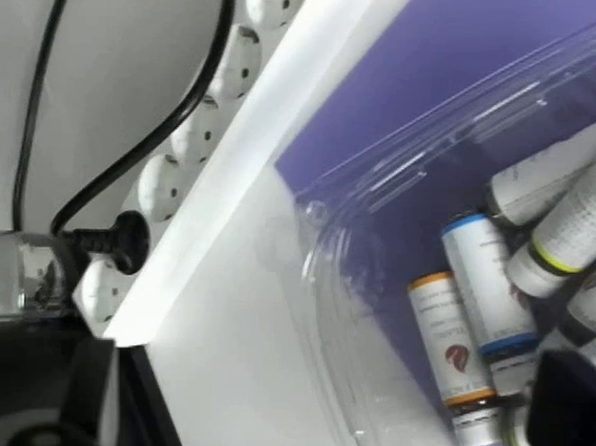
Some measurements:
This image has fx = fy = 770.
Please tell me whether the point at 22,21 or the point at 216,238 is farther from the camera.
Answer:
The farther one is the point at 22,21.
Check whether the distance from the camera to the point at 483,205 exceeds 70 centimeters. True or false?
Answer:
False
How far into the scene is the point at 138,273, counting from the camera? A rough figure will do.
Answer:
The point at 138,273 sits about 46 centimeters away.
Does the point at 382,330 appear closer to the camera than the point at 57,266 in this picture? True or false?
Answer:
True
Please estimate how far the point at 22,21 lies from the point at 216,238. A rough figure will do.
Answer:
Just about 31 centimeters.
